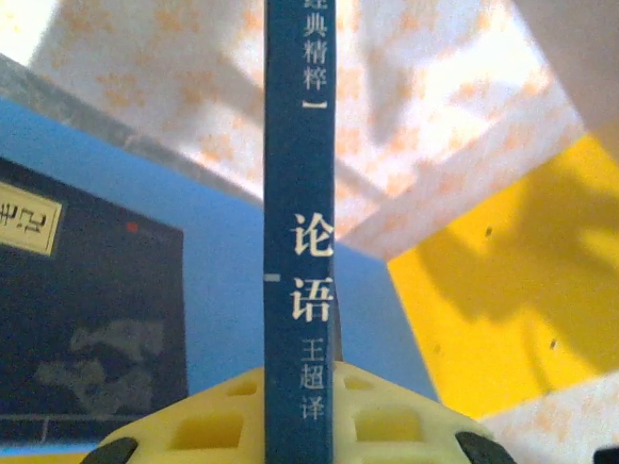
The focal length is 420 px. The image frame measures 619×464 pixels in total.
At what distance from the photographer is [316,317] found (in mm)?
55

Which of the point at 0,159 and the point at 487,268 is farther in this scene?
the point at 487,268

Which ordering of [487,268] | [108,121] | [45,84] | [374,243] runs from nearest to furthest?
1. [487,268]
2. [45,84]
3. [108,121]
4. [374,243]

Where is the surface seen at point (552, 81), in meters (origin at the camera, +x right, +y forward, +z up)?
(0.347, 0.598, 0.215)

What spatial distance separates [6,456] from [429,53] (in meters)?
0.565

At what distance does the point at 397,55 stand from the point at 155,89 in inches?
12.25

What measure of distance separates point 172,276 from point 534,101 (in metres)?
0.595

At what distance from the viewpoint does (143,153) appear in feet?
1.935

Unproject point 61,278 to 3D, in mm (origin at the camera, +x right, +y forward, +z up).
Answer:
(-122, 204, -23)

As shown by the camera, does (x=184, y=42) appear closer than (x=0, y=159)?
No

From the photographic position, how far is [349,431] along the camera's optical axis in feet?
0.210

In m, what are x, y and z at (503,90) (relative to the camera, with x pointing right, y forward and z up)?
(0.277, 0.599, 0.202)

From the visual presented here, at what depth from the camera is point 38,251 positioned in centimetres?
20.1

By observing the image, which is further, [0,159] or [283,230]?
[0,159]

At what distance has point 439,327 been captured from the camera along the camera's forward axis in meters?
0.457

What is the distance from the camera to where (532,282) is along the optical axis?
40.4 cm

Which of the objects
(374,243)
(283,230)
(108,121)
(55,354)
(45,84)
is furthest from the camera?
(374,243)

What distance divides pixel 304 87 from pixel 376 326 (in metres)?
0.392

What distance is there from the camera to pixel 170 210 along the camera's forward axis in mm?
304

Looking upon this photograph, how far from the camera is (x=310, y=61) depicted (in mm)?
55

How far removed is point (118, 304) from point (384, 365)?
258 mm

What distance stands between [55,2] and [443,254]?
0.500 metres

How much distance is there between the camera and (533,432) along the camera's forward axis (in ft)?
2.056
